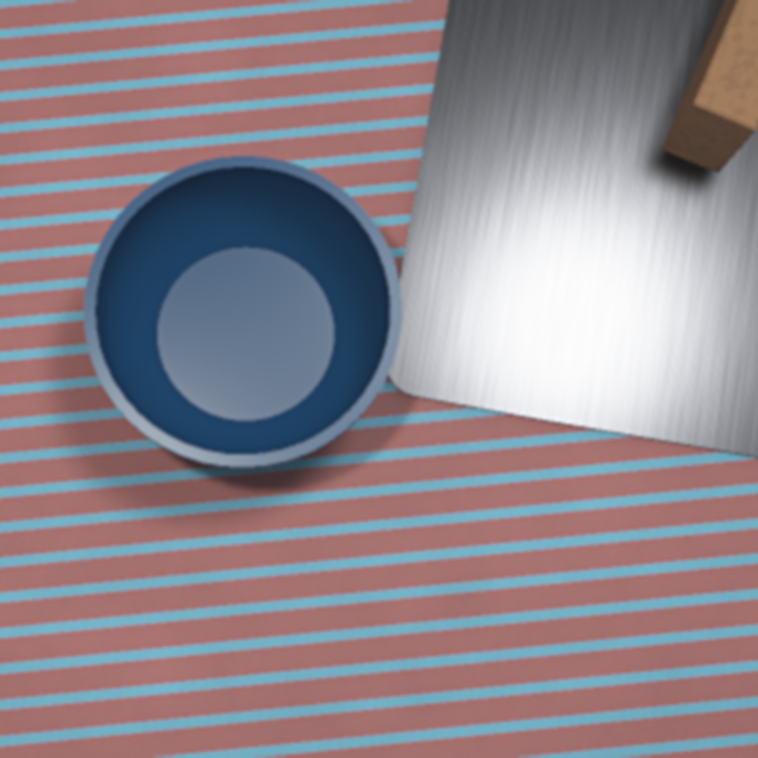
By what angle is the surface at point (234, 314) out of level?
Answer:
0°.
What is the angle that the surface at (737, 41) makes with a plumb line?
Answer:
89°.
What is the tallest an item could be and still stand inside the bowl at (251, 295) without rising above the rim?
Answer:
35mm.
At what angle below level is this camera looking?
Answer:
79°.
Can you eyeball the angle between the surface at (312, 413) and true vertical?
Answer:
39°.
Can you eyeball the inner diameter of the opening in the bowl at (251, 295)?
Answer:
86mm.
